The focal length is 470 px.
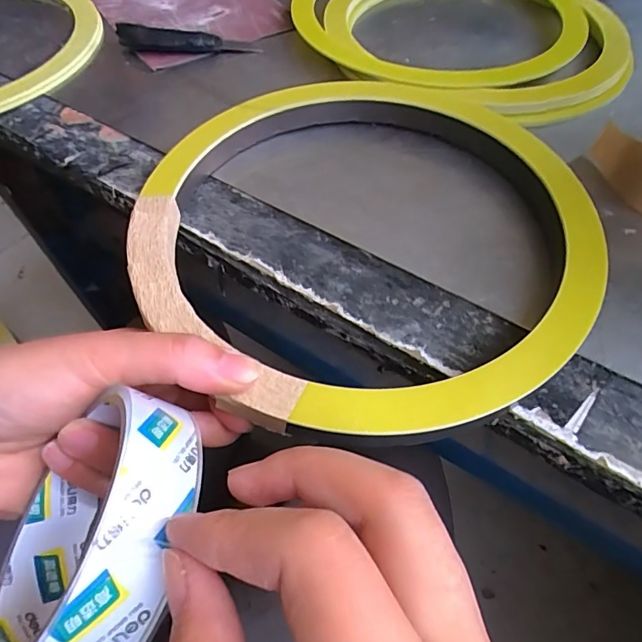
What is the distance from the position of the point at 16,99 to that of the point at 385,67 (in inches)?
9.81

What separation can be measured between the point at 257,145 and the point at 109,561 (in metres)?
0.24

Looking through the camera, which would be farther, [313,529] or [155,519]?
[155,519]

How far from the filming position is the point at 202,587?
0.11 meters

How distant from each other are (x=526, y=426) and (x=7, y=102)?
0.37m

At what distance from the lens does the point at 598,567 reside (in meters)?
0.78

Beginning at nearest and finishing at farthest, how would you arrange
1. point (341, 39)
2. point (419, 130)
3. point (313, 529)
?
1. point (313, 529)
2. point (419, 130)
3. point (341, 39)

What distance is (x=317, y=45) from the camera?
13.32 inches

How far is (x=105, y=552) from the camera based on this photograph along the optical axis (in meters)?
0.12

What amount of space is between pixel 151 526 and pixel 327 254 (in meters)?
0.15

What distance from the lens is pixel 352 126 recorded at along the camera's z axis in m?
0.30

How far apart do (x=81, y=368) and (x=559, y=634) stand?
35.54 inches

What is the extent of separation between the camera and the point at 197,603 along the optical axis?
0.11 meters

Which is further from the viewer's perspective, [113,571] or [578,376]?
[578,376]

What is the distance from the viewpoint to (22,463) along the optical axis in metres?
0.17

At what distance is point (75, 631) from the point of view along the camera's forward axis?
0.11m

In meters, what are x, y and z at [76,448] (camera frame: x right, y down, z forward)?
(-0.091, 0.047, 0.173)

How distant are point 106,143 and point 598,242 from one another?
11.21 inches

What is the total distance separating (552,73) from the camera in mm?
322

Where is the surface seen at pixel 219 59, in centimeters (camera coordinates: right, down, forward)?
(-7.6, -19.6, 35.0)

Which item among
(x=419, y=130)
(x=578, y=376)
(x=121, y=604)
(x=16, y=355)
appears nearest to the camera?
(x=121, y=604)

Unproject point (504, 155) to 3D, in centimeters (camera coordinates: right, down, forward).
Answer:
(10.7, -9.6, 27.1)

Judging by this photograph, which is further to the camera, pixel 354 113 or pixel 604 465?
pixel 354 113
